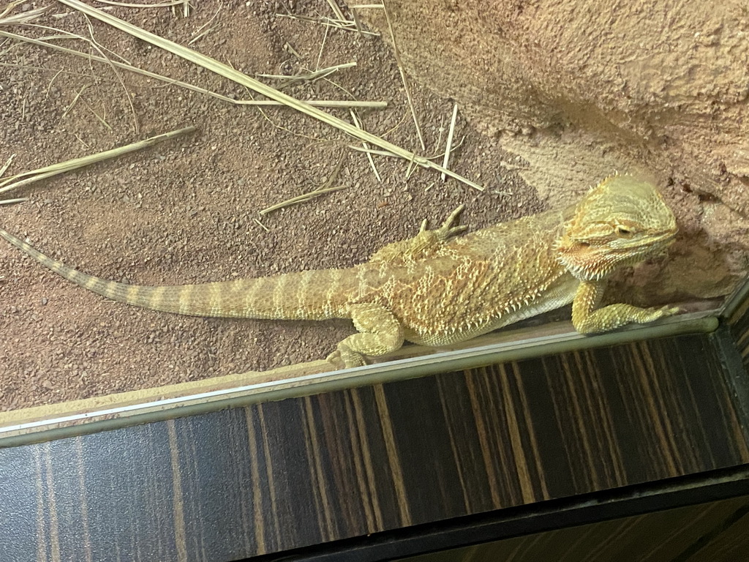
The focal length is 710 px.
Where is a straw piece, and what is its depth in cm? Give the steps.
Pixel: (449, 139)
Edge pixels: (442, 181), (456, 102)
Size in the image = √((456 - 442)² + (181 - 102)²) = 80 px
Physical size ≈ 4.8 cm
Distance = focal length × physical size / size in the image = 710 × 4.8 / 80 = 42.6 cm
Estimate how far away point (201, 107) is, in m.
0.411
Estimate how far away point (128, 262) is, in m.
0.405
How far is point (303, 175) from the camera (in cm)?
42.3
